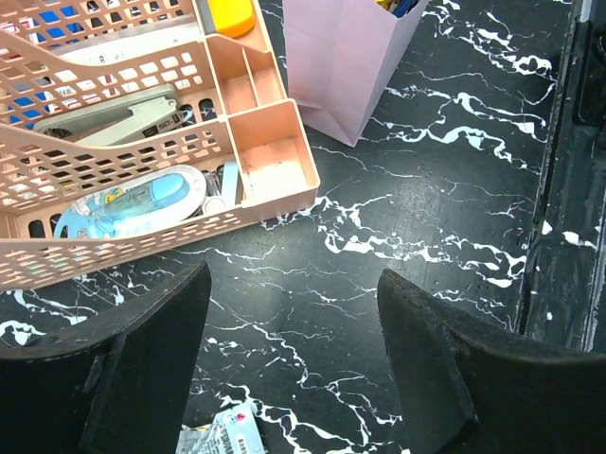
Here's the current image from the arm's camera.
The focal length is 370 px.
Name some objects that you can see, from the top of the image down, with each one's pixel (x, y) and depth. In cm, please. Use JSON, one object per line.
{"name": "gray stapler", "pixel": [133, 116], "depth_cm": 37.6}
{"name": "white plastic packet", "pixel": [233, 430], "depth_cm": 35.3}

